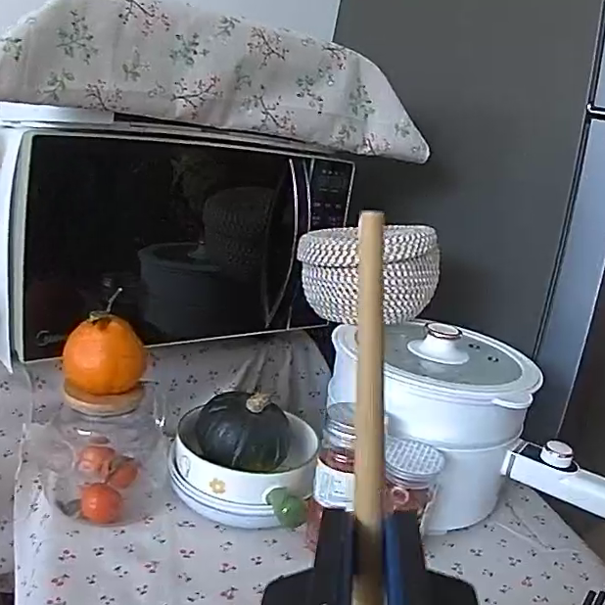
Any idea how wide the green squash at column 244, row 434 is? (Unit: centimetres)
It measures about 10 centimetres.
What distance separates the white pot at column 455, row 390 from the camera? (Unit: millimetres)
Roughly 560 millimetres.
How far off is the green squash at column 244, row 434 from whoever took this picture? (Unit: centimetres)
Around 58 centimetres.
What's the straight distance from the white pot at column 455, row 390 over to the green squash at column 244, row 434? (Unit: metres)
~0.21 metres
